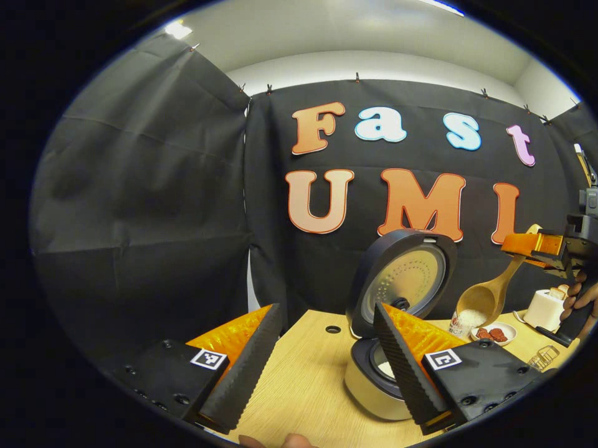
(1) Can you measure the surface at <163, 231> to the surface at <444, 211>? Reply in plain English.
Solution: ~98.8 cm
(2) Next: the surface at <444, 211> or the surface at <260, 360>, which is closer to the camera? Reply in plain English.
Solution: The surface at <260, 360>, by the look of it.
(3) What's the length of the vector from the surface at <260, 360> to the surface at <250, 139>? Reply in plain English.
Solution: Around 107.5 cm, point to point.
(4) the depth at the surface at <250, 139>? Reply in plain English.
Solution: I'd say 95.2 cm.
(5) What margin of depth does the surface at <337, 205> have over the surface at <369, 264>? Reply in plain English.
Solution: 51.9 cm farther.
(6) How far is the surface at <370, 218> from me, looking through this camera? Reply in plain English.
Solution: Depth: 72.6 cm.
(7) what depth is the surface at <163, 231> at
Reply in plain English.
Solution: That's 53.7 cm.
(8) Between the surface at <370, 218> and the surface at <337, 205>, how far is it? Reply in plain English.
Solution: My estimate is 14.5 cm.
